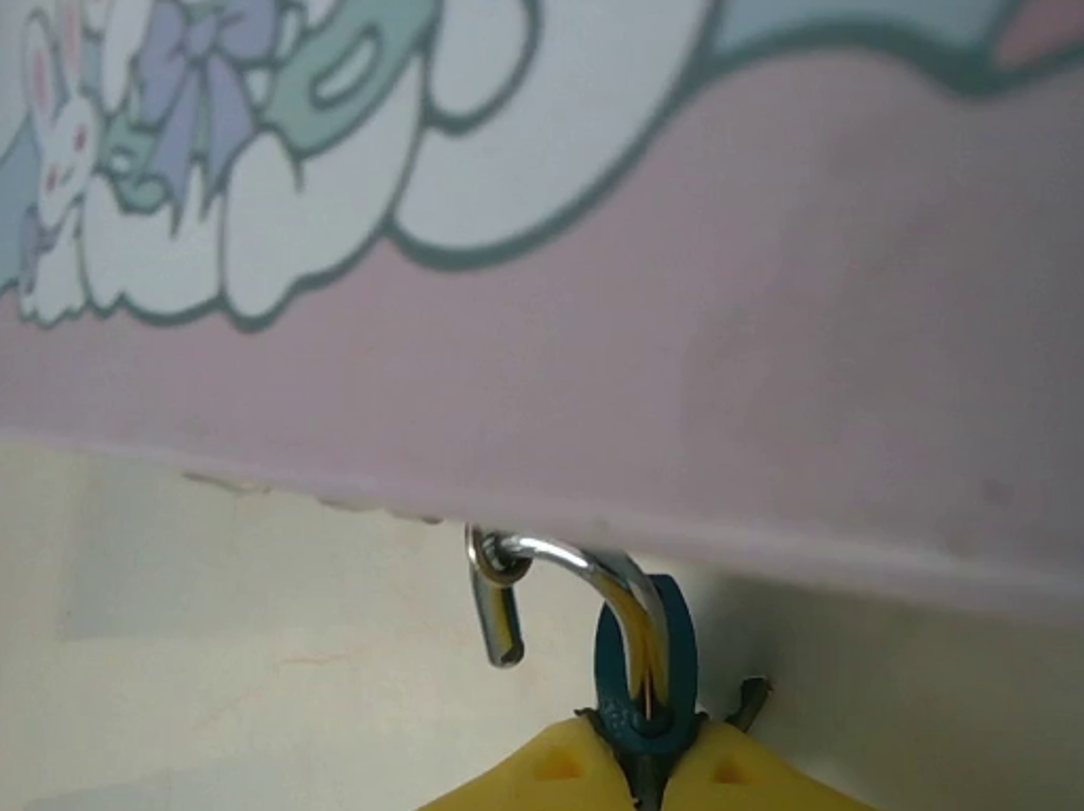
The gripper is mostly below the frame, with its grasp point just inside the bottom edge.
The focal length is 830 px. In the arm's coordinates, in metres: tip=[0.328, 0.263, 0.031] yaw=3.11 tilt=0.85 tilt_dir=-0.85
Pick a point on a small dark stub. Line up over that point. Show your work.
Small dark stub: pixel (751, 702)
Spot straight below the gripper: (732, 752)
Gap right in the image ≈ 0.003 m
Gap up in the image ≈ 0.006 m
Image right, in the arm's axes = (cos(yaw), sin(yaw)) = (cos(3.11), sin(3.11)) = (-1.000, 0.032)
Image up, in the arm's axes = (-sin(yaw), cos(yaw)) = (-0.032, -1.000)
Move = gap right · image right + gap up · image up = 0.003 · (-1.000, 0.032) + 0.006 · (-0.032, -1.000) = (-0.003, -0.006) m
Target = tip + move = (0.328, 0.263) + (-0.003, -0.006) = (0.325, 0.257) m
Distance to move = √((-0.003)² + (-0.006)²) = 0.007 m
Lined up before the move (within 0.02 m)? 0.007 < 0.02, so yes
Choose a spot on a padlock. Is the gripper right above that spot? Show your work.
Padlock: pixel (643, 681)
Spot straight below the gripper: (732, 752)
Gap right in the image ≈ 0.004 m
Gap up in the image ≈ 0.011 m
Image right, in the arm's axes = (cos(yaw), sin(yaw)) = (cos(3.11), sin(3.11)) = (-1.000, 0.032)
Image up, in the arm's axes = (-sin(yaw), cos(yaw)) = (-0.032, -1.000)
Move = gap right · image right + gap up · image up = 0.004 · (-1.000, 0.032) + 0.011 · (-0.032, -1.000) = (-0.004, -0.011) m
Target = tip + move = (0.328, 0.263) + (-0.004, -0.011) = (0.324, 0.252) m
Distance to move = √((-0.004)² + (-0.011)²) = 0.012 m
Lined up (within 0.02 m)? 0.012 < 0.02, so yes
